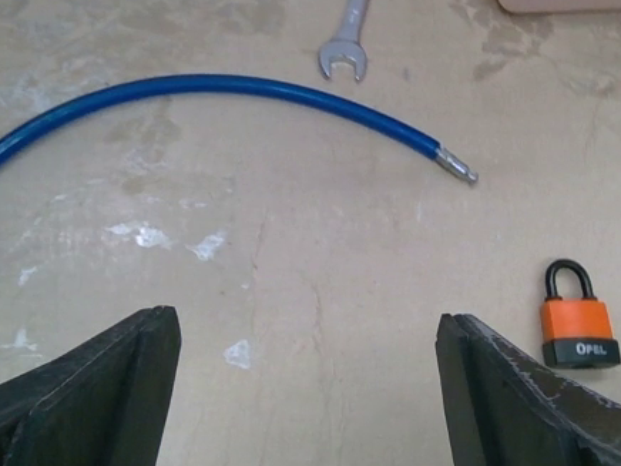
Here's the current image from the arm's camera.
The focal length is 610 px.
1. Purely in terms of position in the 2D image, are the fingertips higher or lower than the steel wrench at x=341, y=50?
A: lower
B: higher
A
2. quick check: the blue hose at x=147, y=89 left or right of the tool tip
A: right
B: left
B
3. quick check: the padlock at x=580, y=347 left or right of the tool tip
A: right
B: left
A
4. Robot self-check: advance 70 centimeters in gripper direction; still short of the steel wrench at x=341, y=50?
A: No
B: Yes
A
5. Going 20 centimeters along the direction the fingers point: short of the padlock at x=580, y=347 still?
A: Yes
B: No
B
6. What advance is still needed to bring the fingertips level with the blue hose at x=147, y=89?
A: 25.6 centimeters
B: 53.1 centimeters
A
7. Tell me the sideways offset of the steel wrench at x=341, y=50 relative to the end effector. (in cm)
1.0 centimeters to the right
